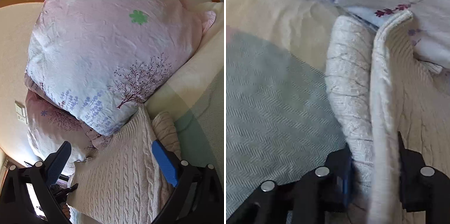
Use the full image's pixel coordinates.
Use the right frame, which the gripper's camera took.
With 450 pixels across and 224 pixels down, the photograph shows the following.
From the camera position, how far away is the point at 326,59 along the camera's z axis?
12.8cm

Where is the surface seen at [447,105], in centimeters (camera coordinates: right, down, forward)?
(14.1, -0.7, 20.5)

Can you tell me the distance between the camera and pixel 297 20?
11.9 cm

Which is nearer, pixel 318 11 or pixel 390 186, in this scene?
pixel 390 186

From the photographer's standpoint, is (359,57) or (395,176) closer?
(395,176)

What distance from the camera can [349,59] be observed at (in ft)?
0.372

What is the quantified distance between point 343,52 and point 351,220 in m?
0.105

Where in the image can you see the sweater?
[438, 125]

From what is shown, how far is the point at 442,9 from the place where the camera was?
0.358 ft

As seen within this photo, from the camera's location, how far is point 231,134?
0.264 feet

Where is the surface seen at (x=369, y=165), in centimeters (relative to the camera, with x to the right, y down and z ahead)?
(1.6, 2.8, 9.1)

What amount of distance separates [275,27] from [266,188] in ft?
0.320

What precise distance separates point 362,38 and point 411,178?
0.324 ft

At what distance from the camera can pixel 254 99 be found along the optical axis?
9.2cm

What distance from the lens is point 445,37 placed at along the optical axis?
0.461 ft

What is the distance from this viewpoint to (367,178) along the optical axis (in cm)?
8.9

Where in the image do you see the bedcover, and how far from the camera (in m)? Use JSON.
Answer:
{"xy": [228, 92], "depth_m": 0.084}

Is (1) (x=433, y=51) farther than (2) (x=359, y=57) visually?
Yes

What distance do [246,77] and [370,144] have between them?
78 mm
